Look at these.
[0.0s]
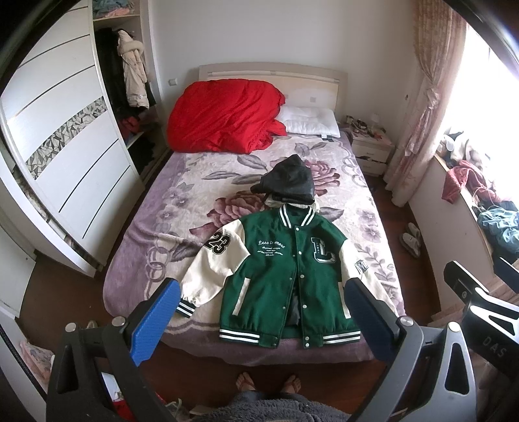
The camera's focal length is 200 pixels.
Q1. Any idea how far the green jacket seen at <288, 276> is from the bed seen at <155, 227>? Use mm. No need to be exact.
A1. 700 mm

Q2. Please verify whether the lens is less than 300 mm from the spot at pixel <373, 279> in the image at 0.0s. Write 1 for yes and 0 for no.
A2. 0

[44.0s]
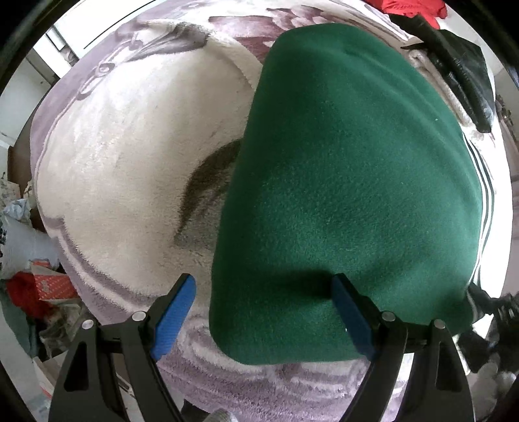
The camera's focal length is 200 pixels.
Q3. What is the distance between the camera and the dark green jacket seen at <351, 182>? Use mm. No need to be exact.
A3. 121 mm

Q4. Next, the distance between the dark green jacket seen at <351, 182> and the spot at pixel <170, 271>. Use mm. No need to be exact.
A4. 165 mm

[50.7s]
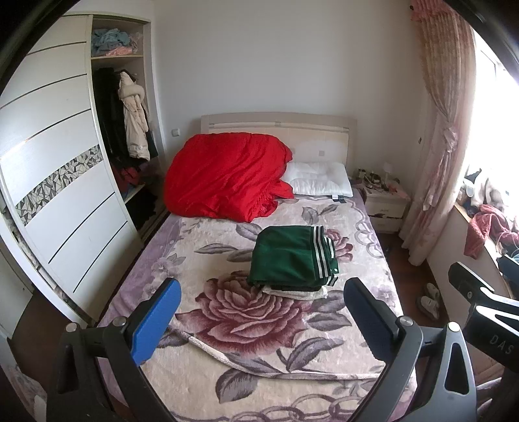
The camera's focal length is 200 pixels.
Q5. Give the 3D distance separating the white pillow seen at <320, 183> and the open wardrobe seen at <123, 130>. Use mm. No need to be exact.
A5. 1786 mm

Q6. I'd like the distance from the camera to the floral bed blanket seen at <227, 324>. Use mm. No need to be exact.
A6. 690 mm

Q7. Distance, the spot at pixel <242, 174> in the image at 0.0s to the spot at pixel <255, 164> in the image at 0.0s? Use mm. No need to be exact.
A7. 125 mm

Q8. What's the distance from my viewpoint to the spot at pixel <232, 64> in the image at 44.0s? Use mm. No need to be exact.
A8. 197 mm

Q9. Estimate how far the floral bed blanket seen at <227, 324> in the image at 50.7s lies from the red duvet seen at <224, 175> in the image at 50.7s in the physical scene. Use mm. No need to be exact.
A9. 906 mm

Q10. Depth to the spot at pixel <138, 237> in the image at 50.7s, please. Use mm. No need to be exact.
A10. 1589 mm

